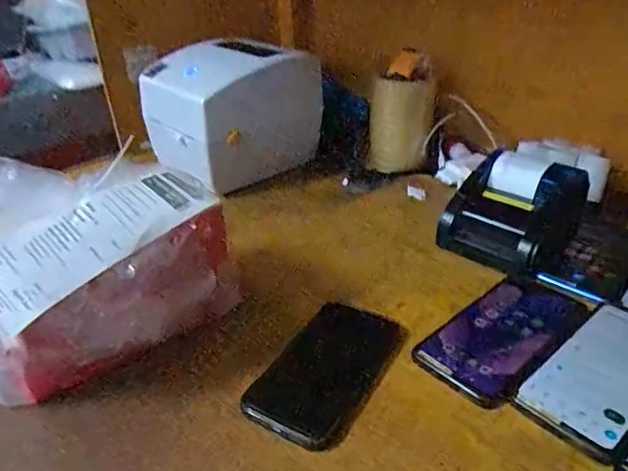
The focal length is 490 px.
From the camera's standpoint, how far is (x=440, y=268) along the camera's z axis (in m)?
0.54

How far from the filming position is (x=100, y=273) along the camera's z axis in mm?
342

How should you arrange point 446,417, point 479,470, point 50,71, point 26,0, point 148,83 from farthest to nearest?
point 50,71, point 26,0, point 148,83, point 446,417, point 479,470

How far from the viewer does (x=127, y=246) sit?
0.35 meters

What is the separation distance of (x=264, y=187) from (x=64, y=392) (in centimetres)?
39.8

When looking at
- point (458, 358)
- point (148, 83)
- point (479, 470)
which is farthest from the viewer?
point (148, 83)

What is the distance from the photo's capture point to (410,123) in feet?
2.36

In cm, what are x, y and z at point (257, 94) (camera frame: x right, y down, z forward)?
(-7.4, -18.5, 64.7)

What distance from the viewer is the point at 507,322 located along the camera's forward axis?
44.5 cm

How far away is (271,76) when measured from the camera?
65.1cm

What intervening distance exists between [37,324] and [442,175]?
0.55 meters

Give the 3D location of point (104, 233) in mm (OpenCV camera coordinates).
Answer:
(-149, -1, 350)

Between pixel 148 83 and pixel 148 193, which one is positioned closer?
pixel 148 193

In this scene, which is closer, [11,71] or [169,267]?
[169,267]

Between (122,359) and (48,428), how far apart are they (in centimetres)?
7.9

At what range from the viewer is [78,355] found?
0.38 m

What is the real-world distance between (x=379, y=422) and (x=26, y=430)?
27.9cm

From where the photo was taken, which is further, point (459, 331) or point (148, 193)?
point (459, 331)

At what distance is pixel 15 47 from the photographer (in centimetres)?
125.1

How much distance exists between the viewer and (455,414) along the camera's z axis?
1.213 feet

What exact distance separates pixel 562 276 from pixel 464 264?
0.10 metres

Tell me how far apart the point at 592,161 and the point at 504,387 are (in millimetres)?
406

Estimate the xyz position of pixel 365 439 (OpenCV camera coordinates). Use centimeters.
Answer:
(3.7, 14.7, 35.6)
